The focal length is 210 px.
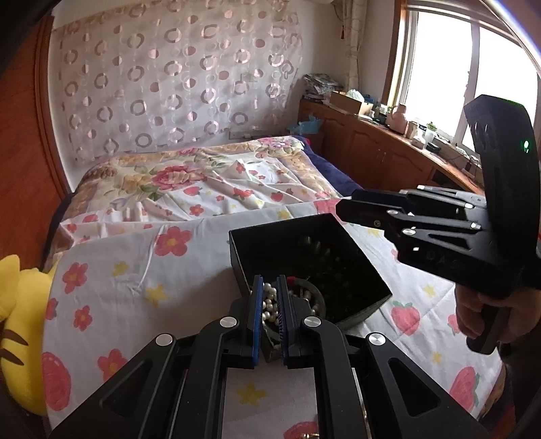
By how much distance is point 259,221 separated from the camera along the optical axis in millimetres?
309

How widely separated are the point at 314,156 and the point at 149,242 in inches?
42.67

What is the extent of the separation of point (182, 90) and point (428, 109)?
2.102 metres

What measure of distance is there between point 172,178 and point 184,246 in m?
0.756

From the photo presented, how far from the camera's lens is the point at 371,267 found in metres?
0.191

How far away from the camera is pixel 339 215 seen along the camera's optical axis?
0.159 meters

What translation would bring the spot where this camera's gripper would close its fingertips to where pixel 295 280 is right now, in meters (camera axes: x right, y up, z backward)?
(0.027, -0.019, -0.085)

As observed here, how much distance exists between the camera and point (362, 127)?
1.328 metres

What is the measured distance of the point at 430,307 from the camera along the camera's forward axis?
214 millimetres

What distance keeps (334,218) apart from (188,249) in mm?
188

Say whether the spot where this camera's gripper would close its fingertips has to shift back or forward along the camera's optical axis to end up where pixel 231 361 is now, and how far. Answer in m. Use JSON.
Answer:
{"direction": "back", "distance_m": 0.064}

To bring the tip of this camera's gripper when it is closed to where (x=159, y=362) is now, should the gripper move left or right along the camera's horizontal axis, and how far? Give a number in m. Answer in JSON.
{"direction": "left", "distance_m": 0.037}

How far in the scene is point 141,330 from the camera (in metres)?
0.169

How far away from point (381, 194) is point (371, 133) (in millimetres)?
1471

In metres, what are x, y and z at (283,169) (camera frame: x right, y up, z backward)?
(0.066, 0.305, -1.023)

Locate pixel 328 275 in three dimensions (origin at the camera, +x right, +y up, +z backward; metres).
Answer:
(0.069, -0.053, -0.235)

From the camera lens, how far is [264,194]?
2.714 ft

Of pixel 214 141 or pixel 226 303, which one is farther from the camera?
pixel 214 141

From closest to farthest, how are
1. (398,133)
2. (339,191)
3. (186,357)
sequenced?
(186,357) < (339,191) < (398,133)

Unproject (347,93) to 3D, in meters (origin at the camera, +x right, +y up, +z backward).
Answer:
(0.658, 1.159, -1.397)

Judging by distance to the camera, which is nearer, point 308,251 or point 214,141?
point 308,251

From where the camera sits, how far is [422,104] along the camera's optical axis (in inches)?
46.56

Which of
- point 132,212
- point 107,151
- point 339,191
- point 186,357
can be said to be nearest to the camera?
point 186,357

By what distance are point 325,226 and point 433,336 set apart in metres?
0.216

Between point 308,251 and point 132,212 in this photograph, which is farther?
point 132,212

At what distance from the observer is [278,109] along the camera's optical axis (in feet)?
5.931

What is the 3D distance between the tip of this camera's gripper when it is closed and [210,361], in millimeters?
77
